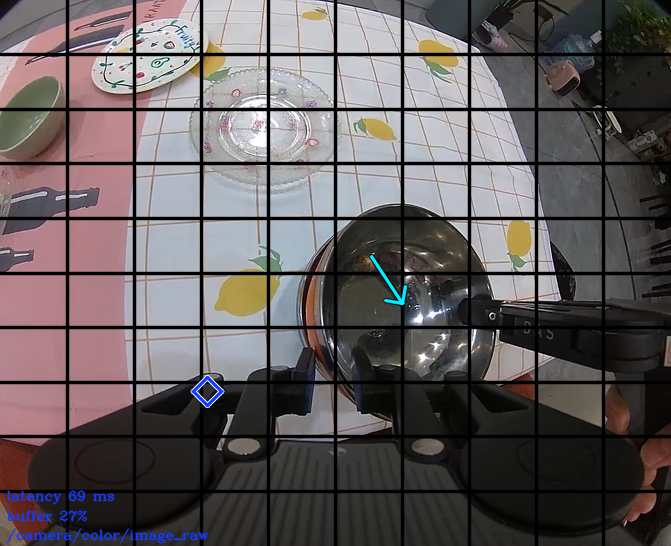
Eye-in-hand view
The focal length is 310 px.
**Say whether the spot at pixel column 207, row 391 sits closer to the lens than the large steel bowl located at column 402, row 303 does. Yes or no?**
Yes

